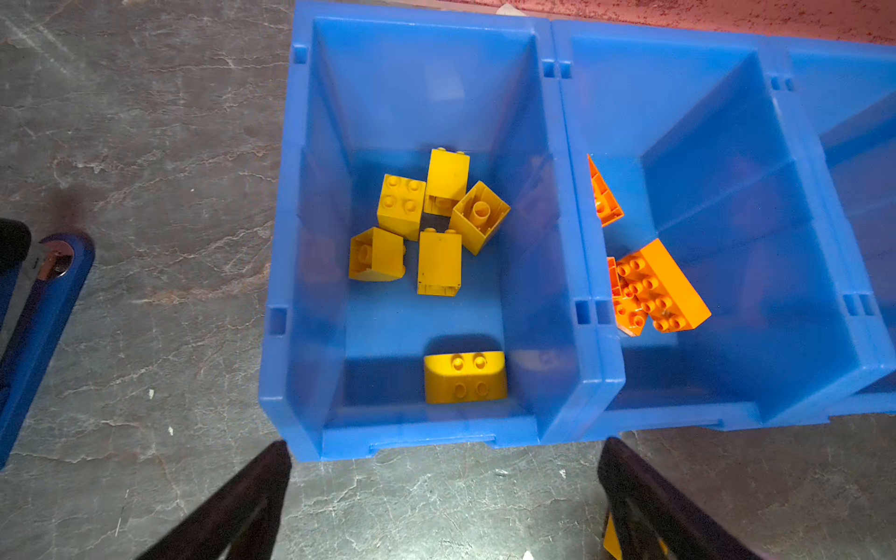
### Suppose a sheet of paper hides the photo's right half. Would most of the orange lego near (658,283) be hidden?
Yes.

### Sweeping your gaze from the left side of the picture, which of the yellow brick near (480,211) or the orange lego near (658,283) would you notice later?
The orange lego.

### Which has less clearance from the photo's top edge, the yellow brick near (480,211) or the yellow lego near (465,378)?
The yellow brick.

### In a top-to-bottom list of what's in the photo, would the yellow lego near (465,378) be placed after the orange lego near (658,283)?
Yes.

